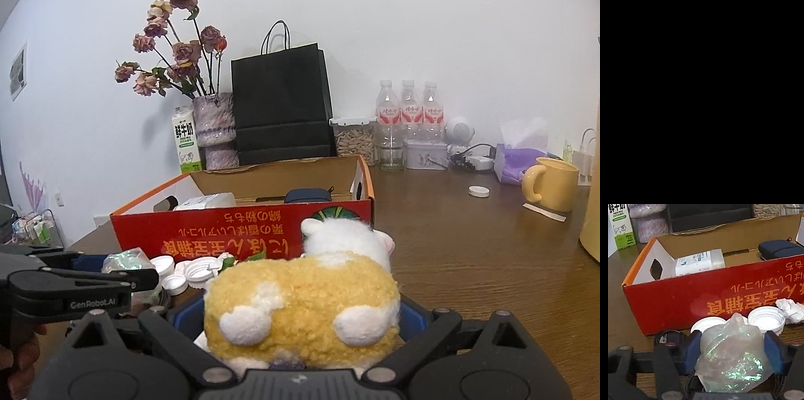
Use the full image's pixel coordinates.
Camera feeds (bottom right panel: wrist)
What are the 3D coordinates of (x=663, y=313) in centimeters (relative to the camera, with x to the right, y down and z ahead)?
(-4.8, 1.3, 23.7)

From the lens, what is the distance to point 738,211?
60.2cm

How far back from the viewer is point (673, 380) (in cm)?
7.3

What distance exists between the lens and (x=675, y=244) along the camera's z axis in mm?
419

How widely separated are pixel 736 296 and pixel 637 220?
1.840 feet

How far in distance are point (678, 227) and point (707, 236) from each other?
0.26m

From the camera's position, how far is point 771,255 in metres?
0.34

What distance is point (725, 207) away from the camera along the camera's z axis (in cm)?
60.0

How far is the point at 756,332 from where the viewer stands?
14.2cm

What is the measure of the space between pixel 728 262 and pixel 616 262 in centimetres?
34.7

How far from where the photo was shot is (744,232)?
1.353 ft

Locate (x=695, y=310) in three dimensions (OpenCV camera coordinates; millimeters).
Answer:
(-12, 9, 237)

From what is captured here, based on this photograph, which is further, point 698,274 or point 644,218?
point 644,218

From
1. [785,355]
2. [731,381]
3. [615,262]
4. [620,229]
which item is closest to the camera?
[785,355]

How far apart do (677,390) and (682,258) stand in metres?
0.29

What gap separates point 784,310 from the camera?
216mm

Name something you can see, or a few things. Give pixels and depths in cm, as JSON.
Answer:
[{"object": "paper wad", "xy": [794, 312], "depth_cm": 20.4}, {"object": "crumpled iridescent plastic wrap", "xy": [733, 359], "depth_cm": 13.5}, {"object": "milk carton", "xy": [620, 217], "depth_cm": 63.1}, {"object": "dark blue case", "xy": [781, 250], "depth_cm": 33.3}, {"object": "white bottle", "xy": [698, 263], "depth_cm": 30.8}, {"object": "red cardboard box", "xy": [736, 295], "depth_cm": 22.9}]

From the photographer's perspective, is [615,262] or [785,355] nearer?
[785,355]
